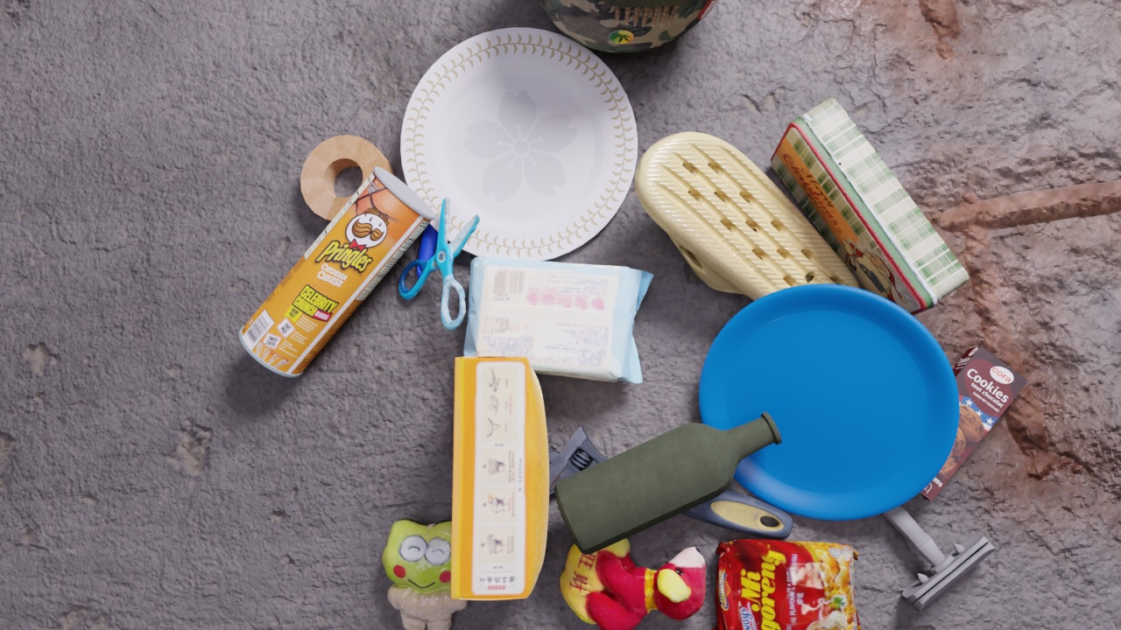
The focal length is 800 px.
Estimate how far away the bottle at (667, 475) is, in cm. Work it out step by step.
Edges: (563, 520), (778, 428)
Actual span across the view ≈ 21.2 cm
Apparent span = √((778 - 563)² + (520 - 428)²) = 234 px
Depth = focal length · actual span / apparent span = 800 · 21.2 / 234 = 72.5 cm
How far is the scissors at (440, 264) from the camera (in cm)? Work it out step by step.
Edges: (447, 204), (398, 291)
Actual span across the view ≈ 10.0 cm
Apparent span = √((447 - 398)² + (291 - 204)²) = 100 px
Depth = focal length · actual span / apparent span = 800 · 10.0 / 100 = 80.0 cm
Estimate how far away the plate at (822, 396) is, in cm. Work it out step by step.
Edges: (697, 401), (958, 401)
Actual span across the view ≈ 24.0 cm
Apparent span = 958 - 697 = 261 px
Depth = focal length · actual span / apparent span = 800 · 24.0 / 261 = 73.6 cm
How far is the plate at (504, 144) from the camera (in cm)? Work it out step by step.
Edges: (399, 147), (638, 147)
Actual span across the view ≈ 24.6 cm
Apparent span = 638 - 399 = 239 px
Depth = focal length · actual span / apparent span = 800 · 24.6 / 239 = 82.3 cm
